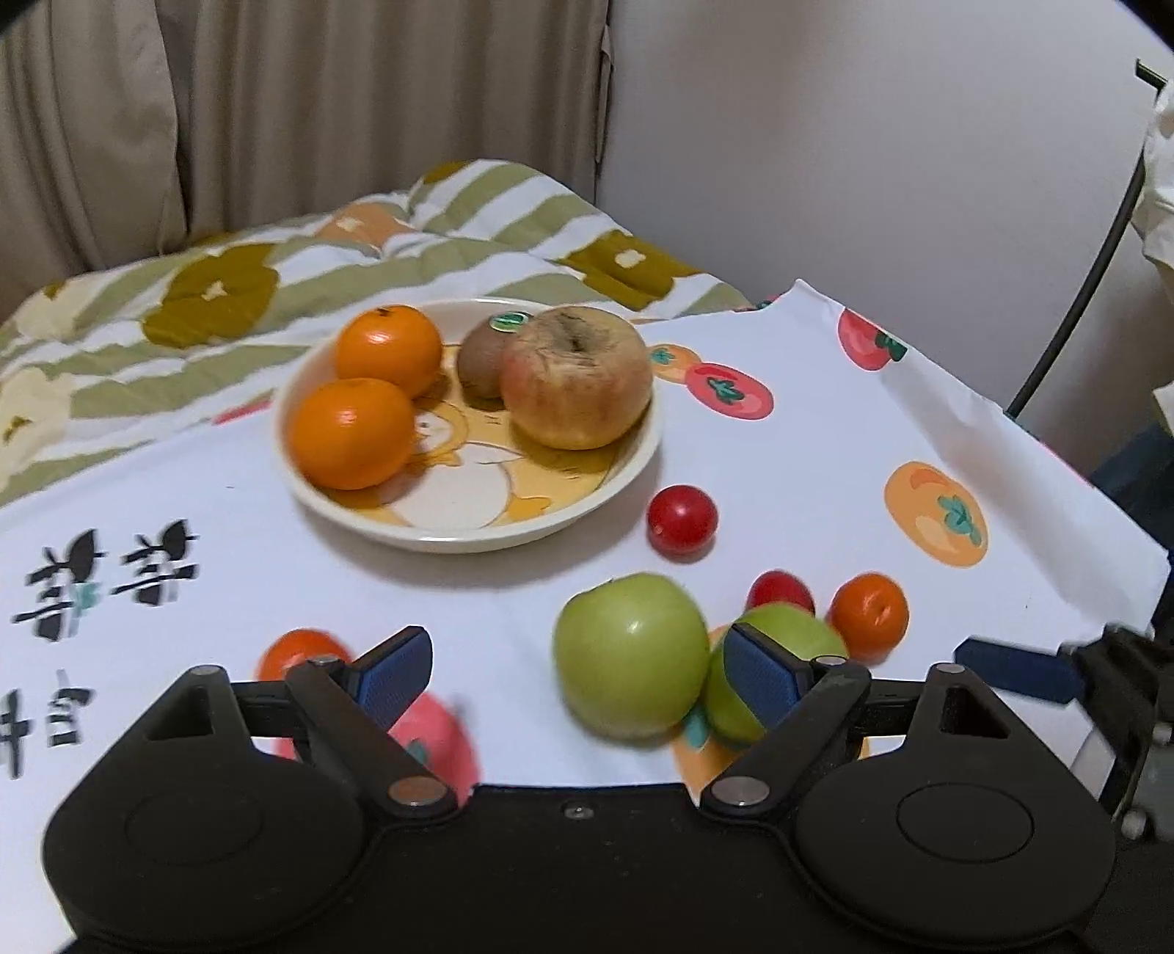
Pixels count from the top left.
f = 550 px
If the green apple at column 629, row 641 and the kiwi swapped places, would the green apple look smaller to the camera afterward?
Answer: Yes.
Taking image rows numbered from the bottom, is the row of the kiwi minus the row of the green apple positive or negative?
Answer: Positive.
If a sonar at the camera pinged, whose echo would come back first, the green apple or the kiwi?
Answer: The green apple.
With y measured upward from the image's bottom edge, is the y of the kiwi less than the y of the green apple?
Answer: No.
